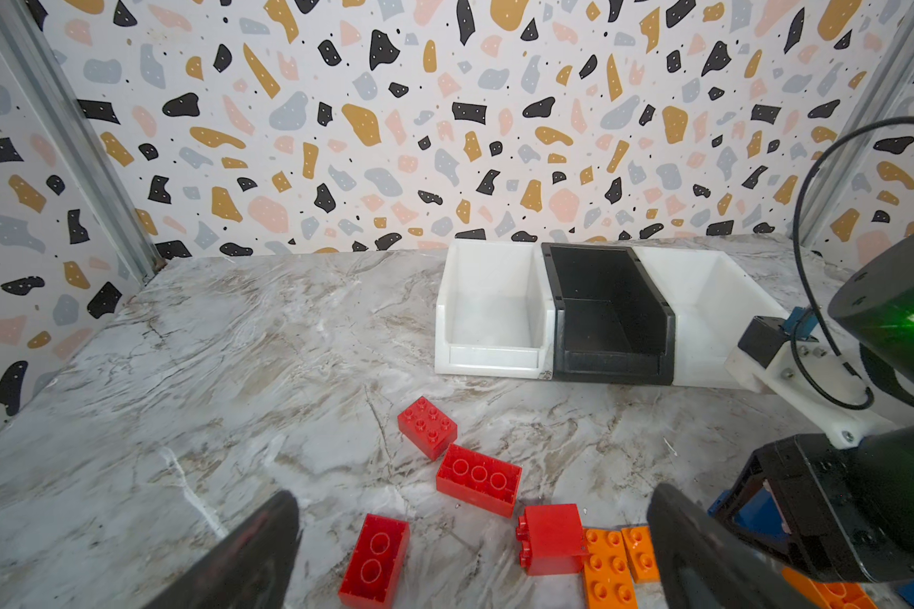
* **the white container at (494, 298) lateral side vs the fingertips:** right
* **the white container at (494, 298) forward separation from the gripper tips along the approach axis:** 0.397 m
